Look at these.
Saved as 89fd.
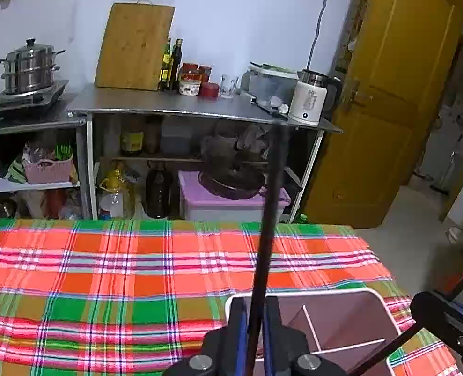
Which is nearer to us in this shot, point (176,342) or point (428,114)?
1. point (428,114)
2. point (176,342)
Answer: 2
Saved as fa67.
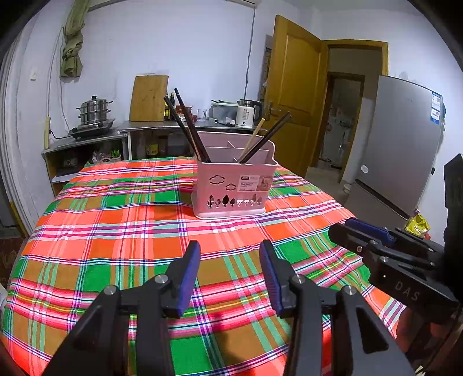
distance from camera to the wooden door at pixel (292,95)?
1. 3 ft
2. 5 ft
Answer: 2
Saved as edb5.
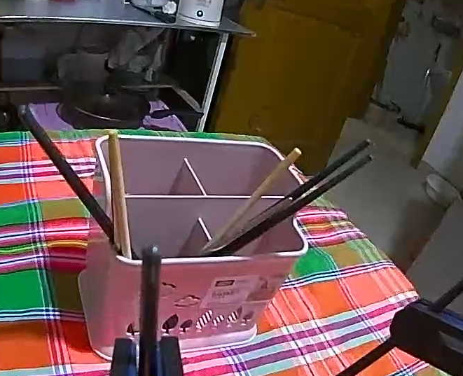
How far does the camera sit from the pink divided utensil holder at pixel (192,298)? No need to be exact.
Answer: 1 ft.
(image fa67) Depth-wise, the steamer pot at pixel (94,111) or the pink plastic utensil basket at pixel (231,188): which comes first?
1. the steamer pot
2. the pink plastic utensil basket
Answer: 2
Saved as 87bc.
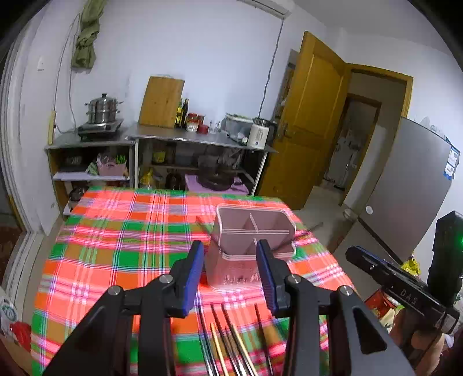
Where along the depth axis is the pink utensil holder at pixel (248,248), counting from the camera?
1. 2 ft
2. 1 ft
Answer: 2
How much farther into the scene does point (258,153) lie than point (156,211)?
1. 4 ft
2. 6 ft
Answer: 1
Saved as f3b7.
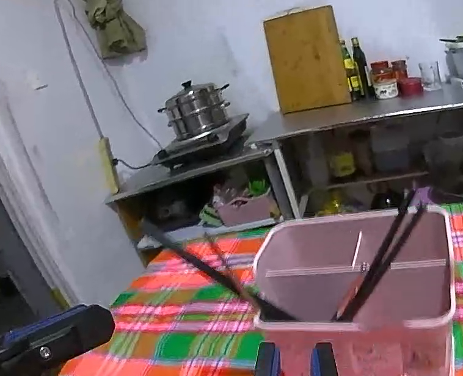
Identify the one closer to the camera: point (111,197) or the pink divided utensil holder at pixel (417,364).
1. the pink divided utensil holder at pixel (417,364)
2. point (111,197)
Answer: 1
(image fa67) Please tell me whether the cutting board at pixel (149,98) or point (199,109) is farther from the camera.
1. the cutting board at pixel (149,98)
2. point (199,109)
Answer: 2
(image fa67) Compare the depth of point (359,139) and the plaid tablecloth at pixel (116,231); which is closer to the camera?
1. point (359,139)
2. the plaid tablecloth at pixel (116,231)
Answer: 2
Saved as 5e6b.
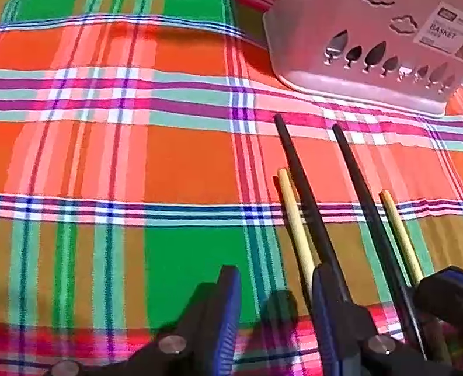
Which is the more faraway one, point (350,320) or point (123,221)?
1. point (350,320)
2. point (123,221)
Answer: 2
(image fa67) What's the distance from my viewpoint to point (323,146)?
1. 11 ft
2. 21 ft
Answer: 1
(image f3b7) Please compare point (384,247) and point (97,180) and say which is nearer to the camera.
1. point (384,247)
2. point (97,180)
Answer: 1
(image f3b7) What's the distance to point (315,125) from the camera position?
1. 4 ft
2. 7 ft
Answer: 1
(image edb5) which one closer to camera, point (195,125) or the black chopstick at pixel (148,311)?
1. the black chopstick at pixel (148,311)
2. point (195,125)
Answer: 1
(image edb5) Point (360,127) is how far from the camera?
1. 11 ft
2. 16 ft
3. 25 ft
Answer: 1
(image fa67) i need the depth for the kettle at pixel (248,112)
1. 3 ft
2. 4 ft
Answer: 2
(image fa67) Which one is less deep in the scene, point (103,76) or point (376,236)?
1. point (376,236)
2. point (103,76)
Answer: 1
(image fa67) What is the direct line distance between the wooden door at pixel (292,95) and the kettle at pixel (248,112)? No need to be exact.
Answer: 2 ft.
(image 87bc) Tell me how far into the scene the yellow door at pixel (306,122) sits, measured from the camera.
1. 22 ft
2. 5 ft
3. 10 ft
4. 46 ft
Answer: 2
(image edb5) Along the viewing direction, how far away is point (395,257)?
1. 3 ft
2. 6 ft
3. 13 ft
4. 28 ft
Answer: 2
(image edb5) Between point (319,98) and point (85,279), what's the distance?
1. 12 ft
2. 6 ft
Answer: 2
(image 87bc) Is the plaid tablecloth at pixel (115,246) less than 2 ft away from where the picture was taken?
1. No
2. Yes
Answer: 2
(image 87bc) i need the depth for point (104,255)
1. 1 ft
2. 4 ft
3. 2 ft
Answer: 1
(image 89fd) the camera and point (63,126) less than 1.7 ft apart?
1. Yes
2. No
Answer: 2
